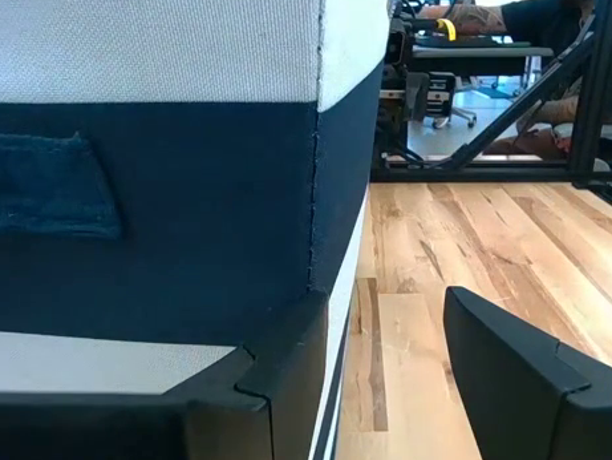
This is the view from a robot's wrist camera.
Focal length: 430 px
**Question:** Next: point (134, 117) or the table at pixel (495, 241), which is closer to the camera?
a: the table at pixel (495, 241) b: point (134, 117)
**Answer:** b

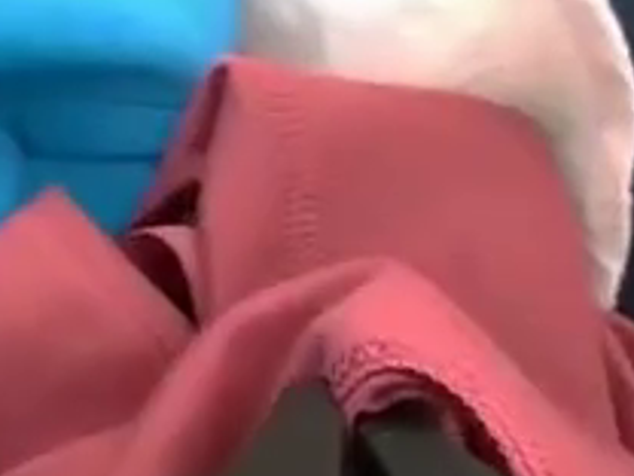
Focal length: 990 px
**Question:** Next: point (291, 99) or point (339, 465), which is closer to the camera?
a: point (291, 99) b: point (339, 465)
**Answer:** b

